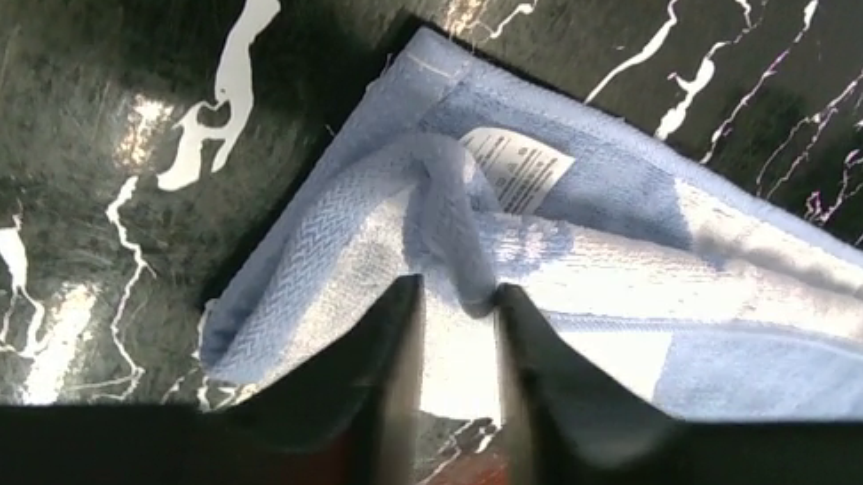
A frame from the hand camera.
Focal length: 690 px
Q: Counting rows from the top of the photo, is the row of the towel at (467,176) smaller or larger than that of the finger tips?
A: Smaller
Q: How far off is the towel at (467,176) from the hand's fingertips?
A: About 3.4 cm
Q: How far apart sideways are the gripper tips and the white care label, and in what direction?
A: Right by 1.7 cm
